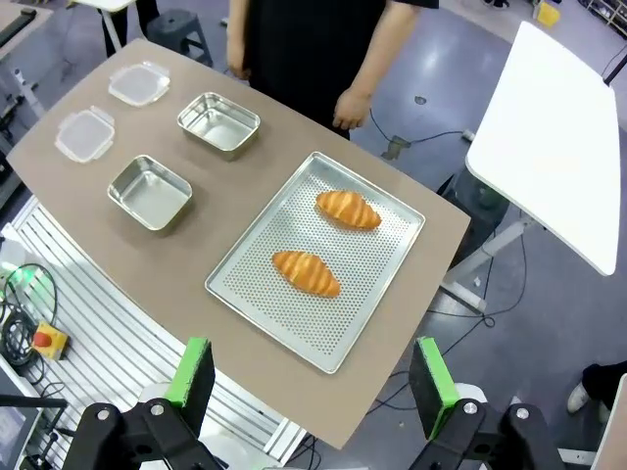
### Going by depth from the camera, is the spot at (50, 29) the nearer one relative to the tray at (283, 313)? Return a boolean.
false

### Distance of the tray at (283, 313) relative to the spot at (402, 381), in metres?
1.08 meters

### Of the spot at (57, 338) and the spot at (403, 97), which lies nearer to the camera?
the spot at (57, 338)

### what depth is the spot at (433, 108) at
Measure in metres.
2.17 meters

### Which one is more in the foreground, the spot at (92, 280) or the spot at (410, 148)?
the spot at (92, 280)

